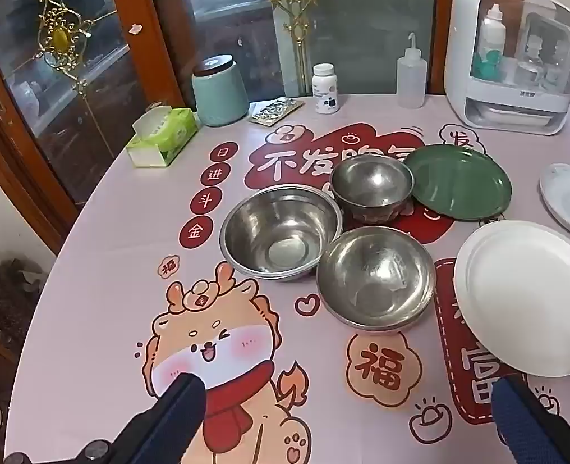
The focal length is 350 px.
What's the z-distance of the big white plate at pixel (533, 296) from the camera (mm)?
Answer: 343 mm
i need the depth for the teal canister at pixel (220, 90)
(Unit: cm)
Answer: 67.0 cm
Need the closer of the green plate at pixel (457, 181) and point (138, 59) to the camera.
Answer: the green plate at pixel (457, 181)
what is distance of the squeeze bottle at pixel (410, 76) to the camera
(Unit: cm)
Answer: 61.9 cm
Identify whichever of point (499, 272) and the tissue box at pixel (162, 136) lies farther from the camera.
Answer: the tissue box at pixel (162, 136)
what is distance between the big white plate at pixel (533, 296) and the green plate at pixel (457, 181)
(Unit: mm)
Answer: 220 mm
